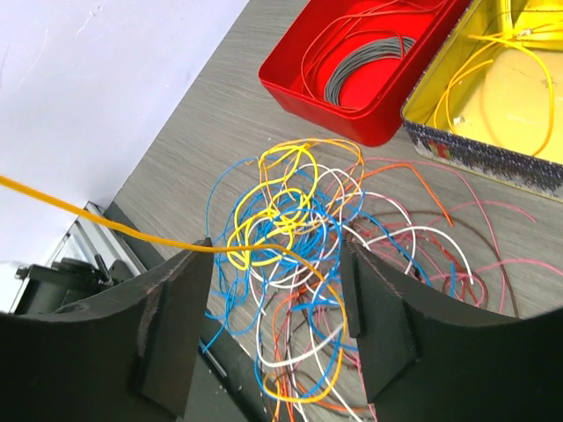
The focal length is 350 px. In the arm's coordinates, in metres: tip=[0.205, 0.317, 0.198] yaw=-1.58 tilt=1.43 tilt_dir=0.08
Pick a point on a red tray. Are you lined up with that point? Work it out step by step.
Red tray: pixel (391, 76)
Spot straight below the gripper: (399, 327)
Error right in the image: about 0.047 m (measured parallel to the ground, though from here the point appears left of the landing spot)
Error up in the image: about 0.204 m
Image right, in the arm's axes = (cos(yaw), sin(yaw)) = (cos(-1.58), sin(-1.58)) = (-0.009, -1.000)
Image up, in the arm's axes = (-sin(yaw), cos(yaw)) = (1.000, -0.009)
Move = error right * image right + error up * image up = 0.047 * (-0.009, -1.000) + 0.204 * (1.000, -0.009) = (0.204, -0.049) m
Goal = tip + move = (0.205, 0.317) + (0.204, -0.049) = (0.409, 0.268) m
Distance to move = sqrt(0.204^2 + (-0.049)^2) = 0.210 m
Lined up (within 0.02 m)? 0.210 >= 0.02, so no
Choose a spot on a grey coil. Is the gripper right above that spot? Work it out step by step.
Grey coil: pixel (376, 50)
Spot straight below the gripper: (399, 327)
Error right in the image: about 0.032 m (measured parallel to the ground, though from here the point appears left of the landing spot)
Error up in the image: about 0.306 m
Image right, in the arm's axes = (cos(yaw), sin(yaw)) = (cos(-1.58), sin(-1.58)) = (-0.009, -1.000)
Image up, in the arm's axes = (-sin(yaw), cos(yaw)) = (1.000, -0.009)
Move = error right * image right + error up * image up = 0.032 * (-0.009, -1.000) + 0.306 * (1.000, -0.009) = (0.306, -0.035) m
Goal = tip + move = (0.205, 0.317) + (0.306, -0.035) = (0.511, 0.282) m
Distance to move = sqrt(0.306^2 + (-0.035)^2) = 0.308 m
Lined up (within 0.02 m)? 0.308 >= 0.02, so no
